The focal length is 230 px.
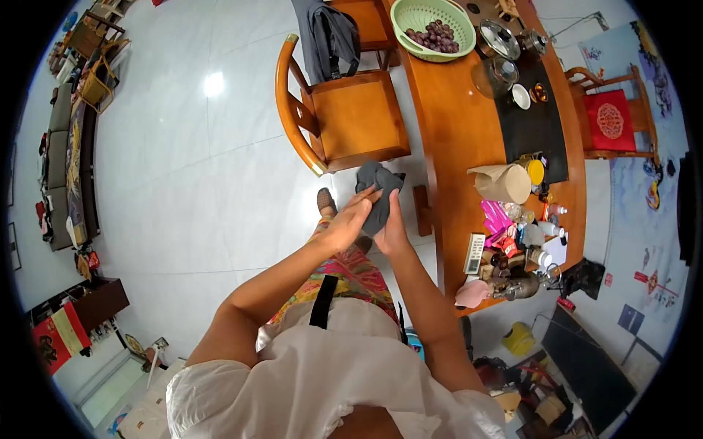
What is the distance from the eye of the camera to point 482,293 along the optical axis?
56.4 cm

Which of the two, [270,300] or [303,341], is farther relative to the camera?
[270,300]

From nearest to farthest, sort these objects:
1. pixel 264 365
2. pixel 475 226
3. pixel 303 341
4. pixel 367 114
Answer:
1. pixel 264 365
2. pixel 303 341
3. pixel 475 226
4. pixel 367 114

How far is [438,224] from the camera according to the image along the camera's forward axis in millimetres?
606

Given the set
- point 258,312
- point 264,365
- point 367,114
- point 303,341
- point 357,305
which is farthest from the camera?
point 367,114

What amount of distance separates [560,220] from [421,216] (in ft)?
2.629

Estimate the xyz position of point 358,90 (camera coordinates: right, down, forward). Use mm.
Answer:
(25, -481, 835)

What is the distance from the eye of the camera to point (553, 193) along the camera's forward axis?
1.913 ft

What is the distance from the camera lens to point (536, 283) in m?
0.461

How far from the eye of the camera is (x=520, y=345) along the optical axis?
130.4 centimetres

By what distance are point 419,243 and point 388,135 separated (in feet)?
2.524

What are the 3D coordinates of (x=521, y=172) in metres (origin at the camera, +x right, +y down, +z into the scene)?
(0.403, -0.083, 0.421)

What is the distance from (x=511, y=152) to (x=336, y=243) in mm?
600

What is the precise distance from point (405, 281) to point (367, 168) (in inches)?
10.27

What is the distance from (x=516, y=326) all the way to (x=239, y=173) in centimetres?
254.4

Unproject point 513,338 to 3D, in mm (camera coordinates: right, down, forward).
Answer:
(1397, 1136, 1312)

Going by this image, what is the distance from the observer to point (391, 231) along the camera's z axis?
0.431m

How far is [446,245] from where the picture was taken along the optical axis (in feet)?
1.965

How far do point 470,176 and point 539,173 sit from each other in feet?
0.711

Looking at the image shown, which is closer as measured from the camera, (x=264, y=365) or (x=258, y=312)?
(x=264, y=365)

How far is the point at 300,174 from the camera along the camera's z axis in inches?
49.44

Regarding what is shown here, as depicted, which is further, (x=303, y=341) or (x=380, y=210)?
(x=380, y=210)

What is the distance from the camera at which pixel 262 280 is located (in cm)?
35.6
